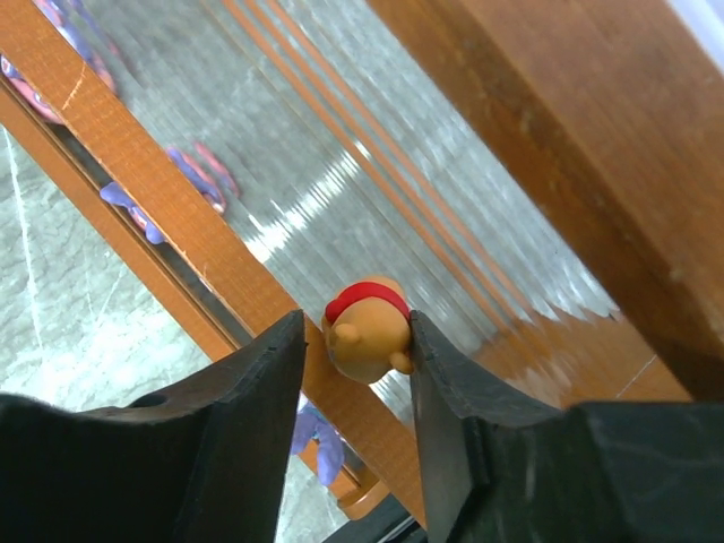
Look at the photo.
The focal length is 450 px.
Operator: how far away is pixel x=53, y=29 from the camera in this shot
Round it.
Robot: 0.16m
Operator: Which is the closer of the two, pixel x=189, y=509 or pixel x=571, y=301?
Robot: pixel x=189, y=509
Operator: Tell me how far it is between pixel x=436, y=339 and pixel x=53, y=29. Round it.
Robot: 0.17m
